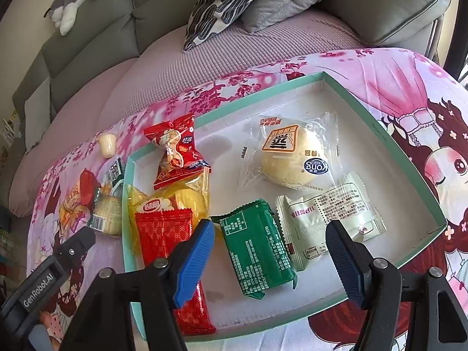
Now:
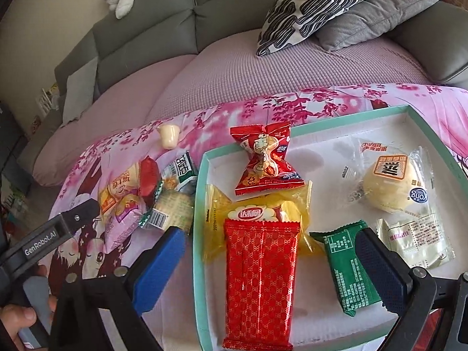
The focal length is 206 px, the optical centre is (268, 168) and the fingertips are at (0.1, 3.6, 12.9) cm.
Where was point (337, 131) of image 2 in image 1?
[246, 112]
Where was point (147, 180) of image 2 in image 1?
[85, 190]
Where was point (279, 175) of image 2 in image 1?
[185, 165]
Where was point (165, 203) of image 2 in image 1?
[101, 208]
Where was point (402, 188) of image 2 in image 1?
[295, 161]
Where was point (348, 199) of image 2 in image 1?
[246, 179]
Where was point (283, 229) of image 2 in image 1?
[178, 216]
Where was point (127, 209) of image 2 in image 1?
[76, 219]
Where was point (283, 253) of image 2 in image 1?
[180, 239]
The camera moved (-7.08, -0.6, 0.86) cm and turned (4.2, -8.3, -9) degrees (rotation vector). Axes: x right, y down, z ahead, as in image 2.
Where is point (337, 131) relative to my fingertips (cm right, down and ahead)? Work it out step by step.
Same point in image 1: (246, 112)
Lens distortion: too large to triangulate
Estimated depth ≈ 25.1 cm
Right of the camera ≈ 8.9 cm
Down from the camera ≈ -4.7 cm
From the fingertips = (right, down, depth) - fingertips = (8.9, -4.7, 25.1) - (0.1, 3.6, 12.9) = (8.8, -8.3, 12.2) cm
Would the fingertips close on that exact spot? no
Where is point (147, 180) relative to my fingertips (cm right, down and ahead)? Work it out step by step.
Same point in image 1: (85, 190)
Lens distortion: too large to triangulate
Estimated depth ≈ 21.0 cm
Right of the camera ≈ -14.1 cm
Down from the camera ≈ 1.5 cm
From the fingertips = (right, down, depth) - fingertips = (-14.1, 1.5, 21.0) - (0.1, 3.6, 12.9) = (-14.2, -2.1, 8.1) cm
Would the fingertips close on that exact spot? no
